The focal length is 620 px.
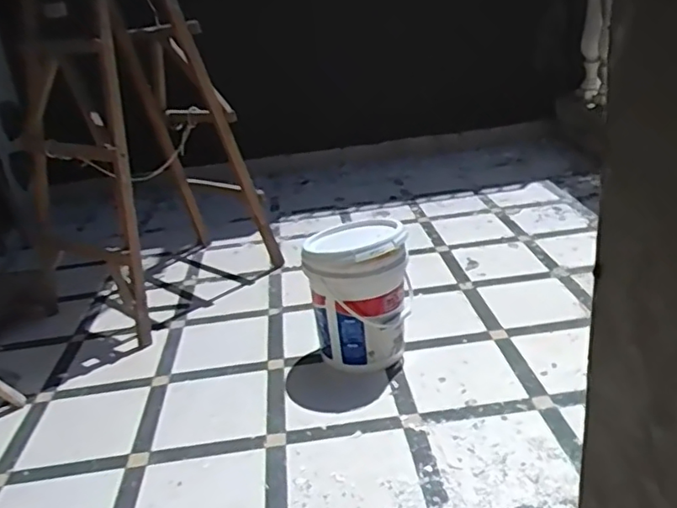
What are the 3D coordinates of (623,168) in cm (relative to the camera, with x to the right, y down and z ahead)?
(22.8, -6.8, 49.2)

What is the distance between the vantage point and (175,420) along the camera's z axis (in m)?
1.608

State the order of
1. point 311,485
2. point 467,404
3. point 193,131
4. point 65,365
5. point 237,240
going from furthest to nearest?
point 237,240 > point 193,131 > point 65,365 > point 467,404 > point 311,485

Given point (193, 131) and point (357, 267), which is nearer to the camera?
point (357, 267)

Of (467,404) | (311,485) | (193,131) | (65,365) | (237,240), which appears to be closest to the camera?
(311,485)

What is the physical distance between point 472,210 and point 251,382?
1391mm

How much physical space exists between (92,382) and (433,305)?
3.565 ft

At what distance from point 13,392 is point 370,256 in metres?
1.059

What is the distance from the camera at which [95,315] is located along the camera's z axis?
216.6 cm

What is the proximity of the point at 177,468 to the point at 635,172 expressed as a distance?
4.230ft

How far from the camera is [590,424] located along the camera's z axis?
62.4 cm

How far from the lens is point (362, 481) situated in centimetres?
137.5

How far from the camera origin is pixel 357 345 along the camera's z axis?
5.593 feet

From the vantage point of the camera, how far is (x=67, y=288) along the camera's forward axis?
2352 millimetres

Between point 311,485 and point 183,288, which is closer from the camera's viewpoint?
point 311,485

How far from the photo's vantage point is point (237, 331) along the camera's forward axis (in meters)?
2.018

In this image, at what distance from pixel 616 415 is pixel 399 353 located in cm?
119.6

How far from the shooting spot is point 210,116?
2.198 m

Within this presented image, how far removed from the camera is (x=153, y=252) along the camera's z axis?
2.616m

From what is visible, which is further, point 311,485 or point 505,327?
point 505,327

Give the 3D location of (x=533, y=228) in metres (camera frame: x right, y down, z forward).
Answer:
(0.806, -0.106, 2.543)

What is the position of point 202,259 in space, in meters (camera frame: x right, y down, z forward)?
(-0.573, 0.023, 2.587)

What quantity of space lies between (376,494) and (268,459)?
277mm
